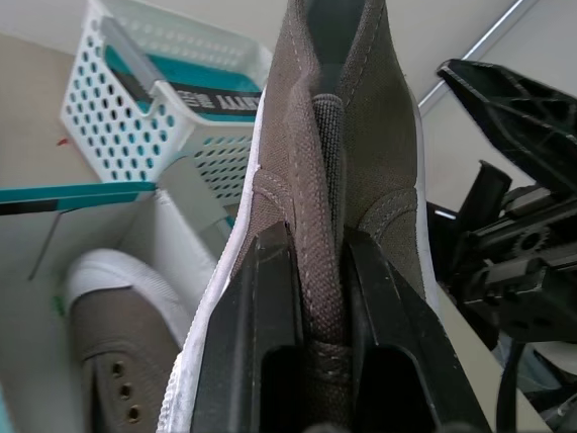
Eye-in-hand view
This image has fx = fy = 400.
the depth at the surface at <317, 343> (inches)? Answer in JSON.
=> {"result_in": 2.6}
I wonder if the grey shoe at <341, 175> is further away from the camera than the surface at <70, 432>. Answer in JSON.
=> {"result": false}
